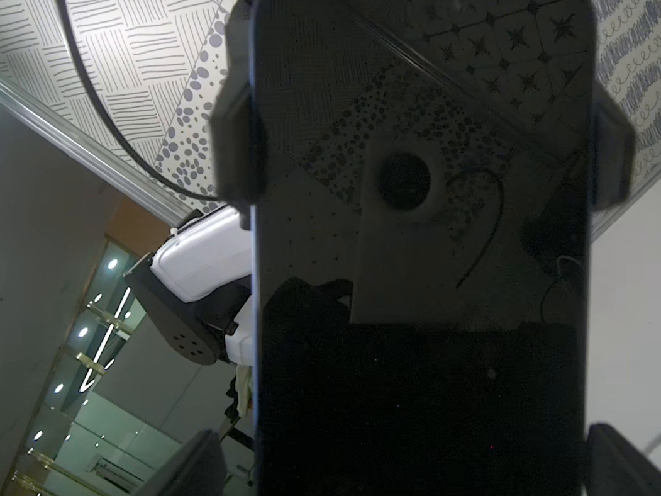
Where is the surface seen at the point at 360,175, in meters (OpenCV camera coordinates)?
(0.007, -0.014, 0.086)

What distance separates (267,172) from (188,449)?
54mm

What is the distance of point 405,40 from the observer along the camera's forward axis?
8.0 cm

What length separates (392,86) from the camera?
8.2 cm

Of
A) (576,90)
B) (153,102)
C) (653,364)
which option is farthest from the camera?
(153,102)

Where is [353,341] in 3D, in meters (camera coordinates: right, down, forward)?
(0.006, 0.018, 0.092)

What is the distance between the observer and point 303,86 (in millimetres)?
86

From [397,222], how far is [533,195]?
29 millimetres

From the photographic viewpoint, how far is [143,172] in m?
0.81

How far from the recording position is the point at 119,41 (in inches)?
27.43

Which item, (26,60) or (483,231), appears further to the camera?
(26,60)

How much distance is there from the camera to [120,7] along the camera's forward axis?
66.8 cm

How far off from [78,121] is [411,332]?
0.86m

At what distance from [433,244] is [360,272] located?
16 millimetres

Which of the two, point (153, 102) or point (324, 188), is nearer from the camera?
point (324, 188)

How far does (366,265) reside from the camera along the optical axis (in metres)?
0.09

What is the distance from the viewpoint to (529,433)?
8.8 centimetres

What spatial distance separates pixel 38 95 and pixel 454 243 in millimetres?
903

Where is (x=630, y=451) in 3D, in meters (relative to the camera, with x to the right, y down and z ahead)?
(0.059, 0.037, 0.077)

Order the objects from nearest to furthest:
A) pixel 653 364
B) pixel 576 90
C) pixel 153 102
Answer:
pixel 576 90, pixel 653 364, pixel 153 102

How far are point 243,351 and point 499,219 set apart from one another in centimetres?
40.9

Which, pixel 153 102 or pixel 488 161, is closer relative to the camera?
pixel 488 161

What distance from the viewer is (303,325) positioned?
0.305 feet
